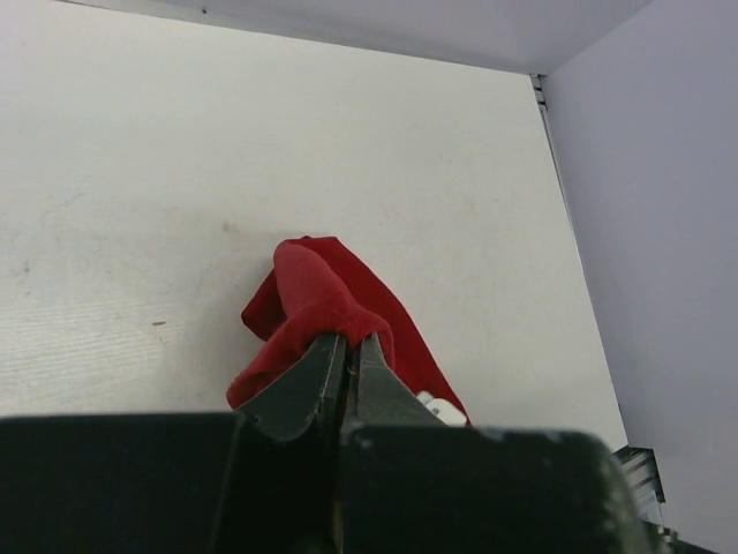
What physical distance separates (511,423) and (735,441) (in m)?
0.364

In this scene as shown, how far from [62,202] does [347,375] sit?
1.489 feet

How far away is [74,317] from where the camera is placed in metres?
0.424

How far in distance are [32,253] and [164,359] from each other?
6.08 inches

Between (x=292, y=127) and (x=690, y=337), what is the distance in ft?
2.320

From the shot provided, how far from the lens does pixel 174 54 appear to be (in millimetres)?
523

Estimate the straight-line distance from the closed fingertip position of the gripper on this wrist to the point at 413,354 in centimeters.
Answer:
46.0

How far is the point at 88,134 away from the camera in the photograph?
18.15 inches

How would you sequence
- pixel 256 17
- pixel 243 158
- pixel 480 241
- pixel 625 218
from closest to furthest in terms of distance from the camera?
pixel 243 158 < pixel 256 17 < pixel 480 241 < pixel 625 218

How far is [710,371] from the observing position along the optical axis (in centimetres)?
71.5

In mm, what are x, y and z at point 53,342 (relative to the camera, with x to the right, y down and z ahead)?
(-288, 55, 412)

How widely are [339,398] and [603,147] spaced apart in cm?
89.7

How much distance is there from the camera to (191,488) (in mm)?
30

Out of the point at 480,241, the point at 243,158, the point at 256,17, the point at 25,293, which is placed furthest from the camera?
the point at 480,241

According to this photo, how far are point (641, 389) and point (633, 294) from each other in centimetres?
17.2

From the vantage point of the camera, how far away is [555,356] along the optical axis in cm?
74.3

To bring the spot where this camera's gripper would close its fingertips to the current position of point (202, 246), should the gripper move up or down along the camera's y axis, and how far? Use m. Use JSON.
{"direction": "up", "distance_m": 0.056}

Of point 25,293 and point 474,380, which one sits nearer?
point 25,293

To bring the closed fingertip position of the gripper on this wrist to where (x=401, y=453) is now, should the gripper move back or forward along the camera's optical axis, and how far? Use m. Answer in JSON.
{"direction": "back", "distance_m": 0.117}

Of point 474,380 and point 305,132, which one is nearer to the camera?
point 305,132

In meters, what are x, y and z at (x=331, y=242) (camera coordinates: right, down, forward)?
(-0.043, -0.049, 0.563)

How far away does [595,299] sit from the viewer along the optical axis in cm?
86.1

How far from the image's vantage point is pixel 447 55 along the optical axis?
2.482 feet

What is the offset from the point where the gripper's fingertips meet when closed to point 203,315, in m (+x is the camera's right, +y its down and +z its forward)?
(-0.169, 0.019, 0.334)

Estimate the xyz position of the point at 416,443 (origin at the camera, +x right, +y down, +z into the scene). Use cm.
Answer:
(0.4, 1.2, 3.2)

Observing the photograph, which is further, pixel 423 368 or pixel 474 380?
pixel 474 380

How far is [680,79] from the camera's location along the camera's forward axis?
0.708 m
